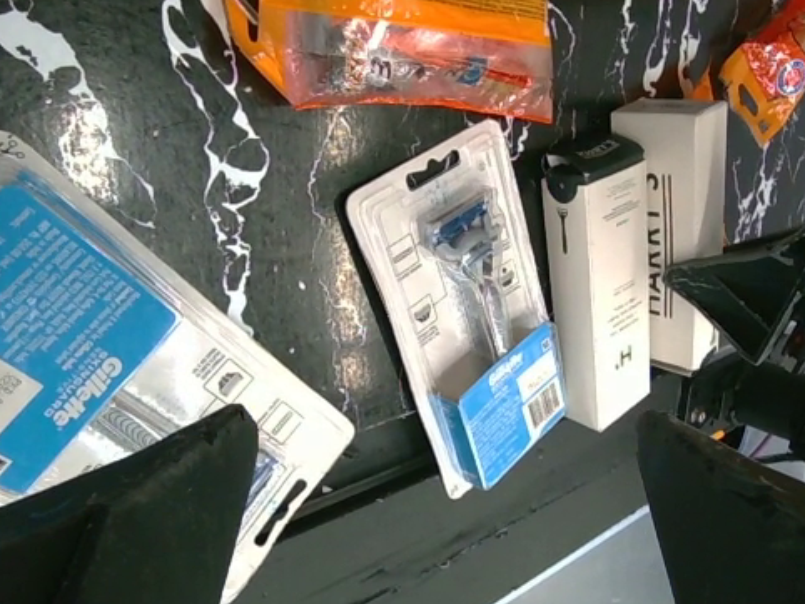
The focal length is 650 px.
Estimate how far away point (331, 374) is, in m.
0.313
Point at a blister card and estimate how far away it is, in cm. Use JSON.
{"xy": [72, 351], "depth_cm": 21.6}
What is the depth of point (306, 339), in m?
0.298
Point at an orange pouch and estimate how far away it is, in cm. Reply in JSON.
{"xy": [343, 25], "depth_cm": 24.9}
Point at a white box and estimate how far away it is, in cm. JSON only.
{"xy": [595, 179], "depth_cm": 35.2}
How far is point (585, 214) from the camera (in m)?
0.356
